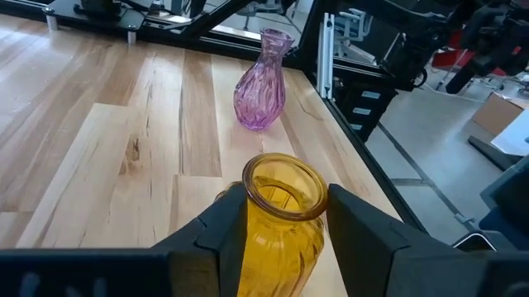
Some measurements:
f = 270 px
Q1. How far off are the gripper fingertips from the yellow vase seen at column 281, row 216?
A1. 1.5 centimeters

